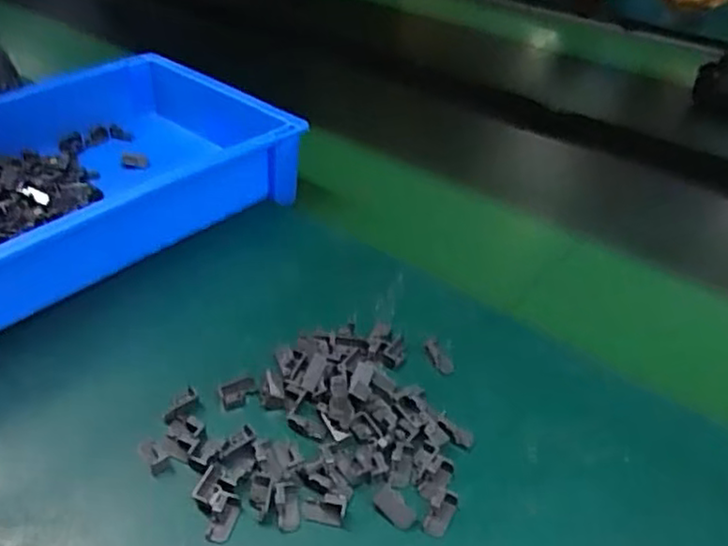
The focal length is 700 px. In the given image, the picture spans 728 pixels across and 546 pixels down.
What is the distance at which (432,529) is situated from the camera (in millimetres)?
339

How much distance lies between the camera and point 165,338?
428 mm

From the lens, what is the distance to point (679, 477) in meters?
0.368

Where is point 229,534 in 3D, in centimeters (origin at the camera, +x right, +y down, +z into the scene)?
(-6.5, 12.7, 33.3)

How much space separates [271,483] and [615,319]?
29.7cm

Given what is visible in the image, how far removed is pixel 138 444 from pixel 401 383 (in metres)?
0.153

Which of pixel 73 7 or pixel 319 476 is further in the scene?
pixel 73 7

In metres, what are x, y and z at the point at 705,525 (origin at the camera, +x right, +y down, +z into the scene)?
(0.163, 0.121, 0.346)

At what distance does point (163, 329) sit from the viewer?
0.434 m

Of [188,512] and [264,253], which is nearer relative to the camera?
[188,512]

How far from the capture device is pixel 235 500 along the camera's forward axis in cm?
34.3

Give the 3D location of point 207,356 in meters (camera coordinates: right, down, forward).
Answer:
(-0.095, 0.050, 0.416)

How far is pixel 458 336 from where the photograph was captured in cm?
44.8

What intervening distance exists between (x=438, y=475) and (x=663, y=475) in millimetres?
116

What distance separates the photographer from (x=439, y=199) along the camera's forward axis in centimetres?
59.3

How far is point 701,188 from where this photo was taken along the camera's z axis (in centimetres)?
64.3

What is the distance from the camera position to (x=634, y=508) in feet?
1.160

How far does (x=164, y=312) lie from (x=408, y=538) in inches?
8.32

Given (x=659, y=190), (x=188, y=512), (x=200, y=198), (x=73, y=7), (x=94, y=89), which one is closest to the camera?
(x=188, y=512)

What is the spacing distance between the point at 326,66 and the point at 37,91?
0.445 m

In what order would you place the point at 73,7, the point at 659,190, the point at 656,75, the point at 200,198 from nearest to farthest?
1. the point at 200,198
2. the point at 659,190
3. the point at 656,75
4. the point at 73,7

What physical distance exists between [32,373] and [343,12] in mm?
788

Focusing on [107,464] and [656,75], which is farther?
[656,75]
